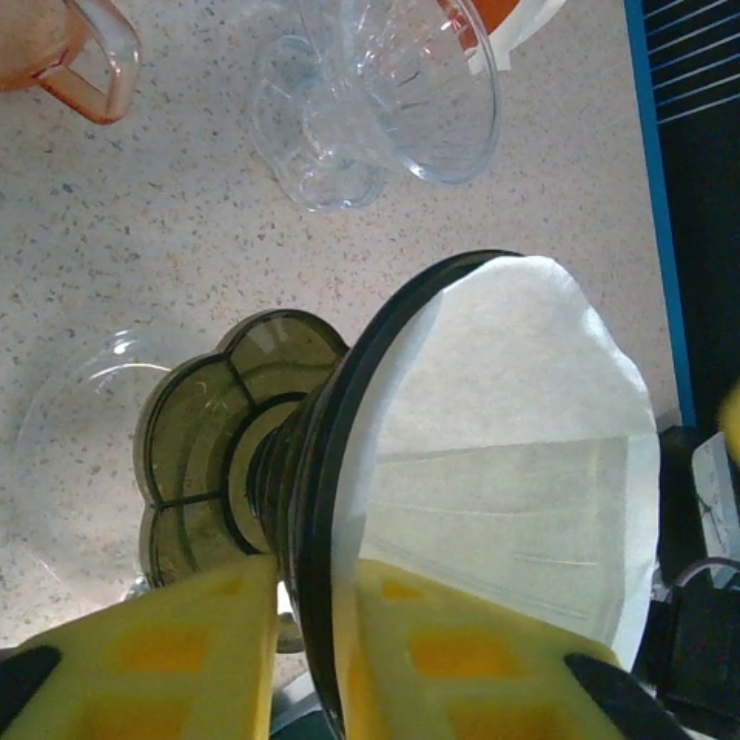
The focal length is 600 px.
### how far ahead along the gripper direction is the dark dripper at (218, 463)
Measure in cm. Just the number.
6.3

### how far ahead along the gripper direction is the orange cup at (25, 47)
Measure in cm. Just the number.
20.1

### how far ahead along the gripper direction is the white coffee filter at (503, 417)
Measure in cm. Just the number.
5.8

### I'm trying to aim at the orange cup at (25, 47) — tell me the sideways and up/down shift. Measure in cm. Just the number. Positive means right and down.
(-11.6, -8.0)

### By how much, and which way, is the white coffee filter at (503, 417) off to the side of the gripper in cm? Just the number. Use signs: + is right.
4.7

### do i go right to grab the dark dripper at (218, 463)? Answer yes or no.
no

